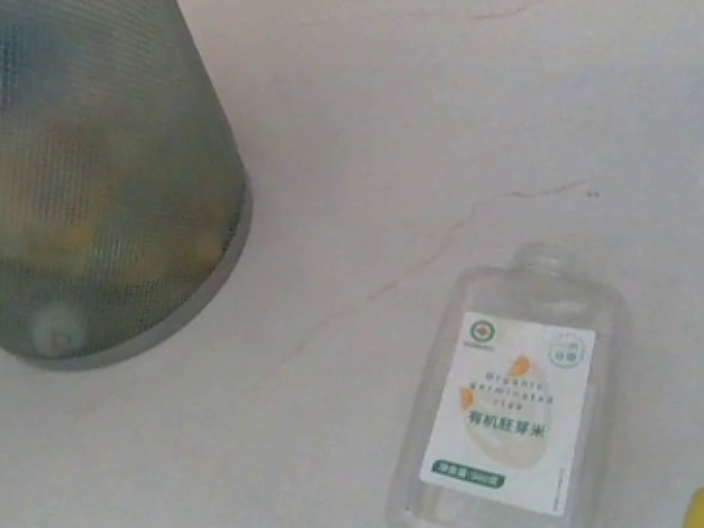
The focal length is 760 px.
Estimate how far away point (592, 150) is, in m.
0.46
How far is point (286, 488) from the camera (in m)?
0.40
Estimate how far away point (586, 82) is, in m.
0.49
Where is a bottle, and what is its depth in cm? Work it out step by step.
Location: (495, 488)
Opposite edges: (419, 386), (604, 439)
Apparent size = √((604 - 419)² + (439 - 386)²) = 192 px
Actual size ≈ 8.1 cm
Depth = focal length × actual size / apparent size = 760 × 8.1 / 192 = 32.1 cm
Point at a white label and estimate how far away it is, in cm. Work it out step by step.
Location: (503, 435)
Opposite edges: (490, 500), (531, 322)
Apparent size = √((531 - 490)² + (500 - 322)²) = 183 px
Actual size ≈ 8.4 cm
Depth = focal length × actual size / apparent size = 760 × 8.4 / 183 = 34.9 cm
